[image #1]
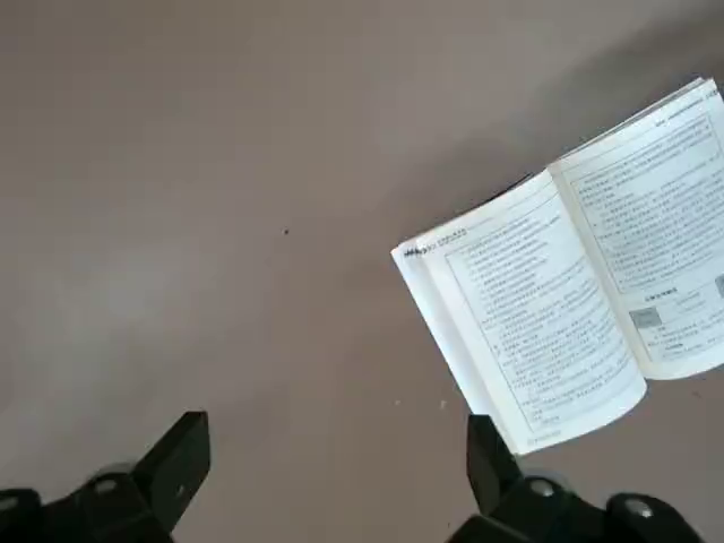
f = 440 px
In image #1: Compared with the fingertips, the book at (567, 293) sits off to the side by 18.6 cm right.
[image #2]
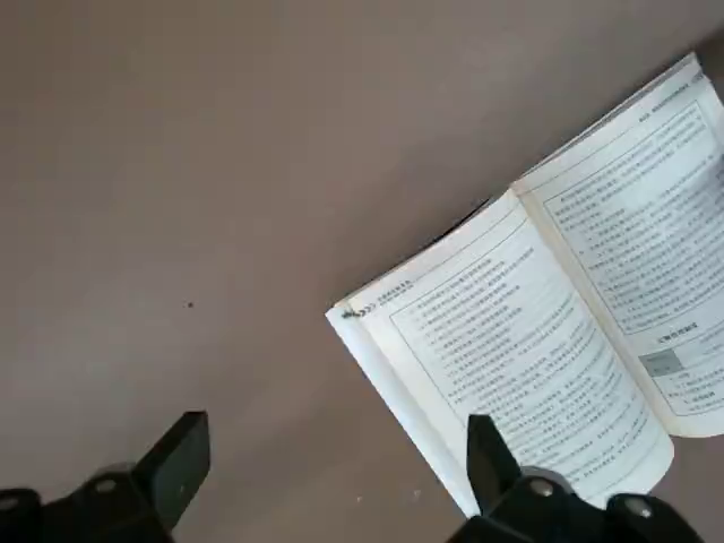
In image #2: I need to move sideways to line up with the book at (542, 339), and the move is 12.8 cm right.
